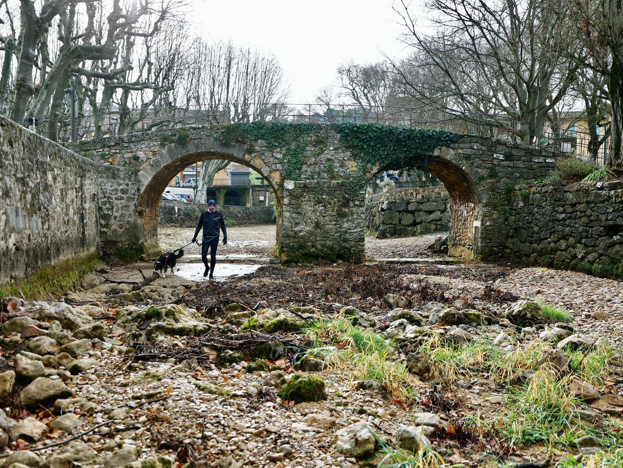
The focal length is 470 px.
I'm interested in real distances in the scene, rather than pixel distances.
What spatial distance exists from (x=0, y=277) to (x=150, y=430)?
300 cm

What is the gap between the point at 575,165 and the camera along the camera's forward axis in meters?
11.6

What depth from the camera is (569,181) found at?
11.1 m

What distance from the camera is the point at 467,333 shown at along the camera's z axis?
495cm

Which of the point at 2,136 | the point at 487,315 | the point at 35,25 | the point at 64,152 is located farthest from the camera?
the point at 35,25

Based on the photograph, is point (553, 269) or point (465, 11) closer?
point (553, 269)

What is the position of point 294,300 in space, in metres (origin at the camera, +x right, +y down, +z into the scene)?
(-0.24, 0.96, 6.79)

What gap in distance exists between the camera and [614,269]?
8857mm

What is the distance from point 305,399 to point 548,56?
13.6 meters

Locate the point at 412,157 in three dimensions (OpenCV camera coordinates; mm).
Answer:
(2902, -2190, 13464)

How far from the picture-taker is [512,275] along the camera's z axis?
10619mm

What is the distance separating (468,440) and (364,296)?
481cm

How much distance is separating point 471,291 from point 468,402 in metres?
5.08

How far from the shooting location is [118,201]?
11931 mm

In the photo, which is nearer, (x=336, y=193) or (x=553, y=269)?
(x=553, y=269)

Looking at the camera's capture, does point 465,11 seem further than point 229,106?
No

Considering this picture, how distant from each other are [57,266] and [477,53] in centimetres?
1430

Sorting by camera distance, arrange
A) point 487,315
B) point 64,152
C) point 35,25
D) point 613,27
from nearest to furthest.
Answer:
point 487,315 < point 64,152 < point 613,27 < point 35,25

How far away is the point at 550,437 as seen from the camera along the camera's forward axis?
9.60 feet

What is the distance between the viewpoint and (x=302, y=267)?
11998 millimetres

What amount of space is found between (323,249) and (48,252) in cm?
778

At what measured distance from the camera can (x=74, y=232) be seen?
7.68m

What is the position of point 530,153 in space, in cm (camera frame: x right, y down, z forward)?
(638, -234, 1377)
